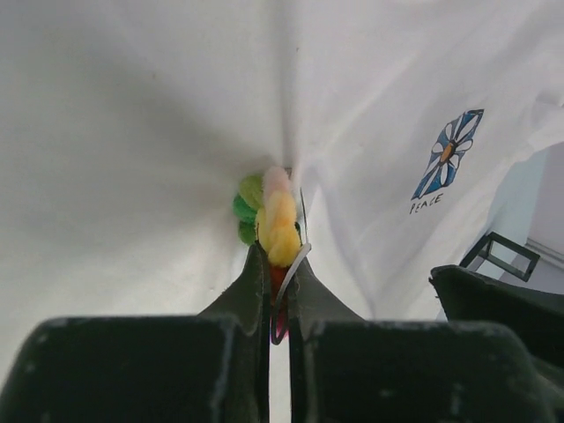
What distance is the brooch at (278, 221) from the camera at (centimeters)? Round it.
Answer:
12 centimeters
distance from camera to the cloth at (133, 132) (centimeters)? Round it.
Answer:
11 centimeters
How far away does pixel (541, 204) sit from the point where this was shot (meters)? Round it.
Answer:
0.68 meters
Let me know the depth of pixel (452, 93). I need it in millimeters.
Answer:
238 millimeters
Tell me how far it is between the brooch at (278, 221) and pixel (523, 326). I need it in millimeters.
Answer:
154 millimeters
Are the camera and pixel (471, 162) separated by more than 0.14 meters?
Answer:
yes
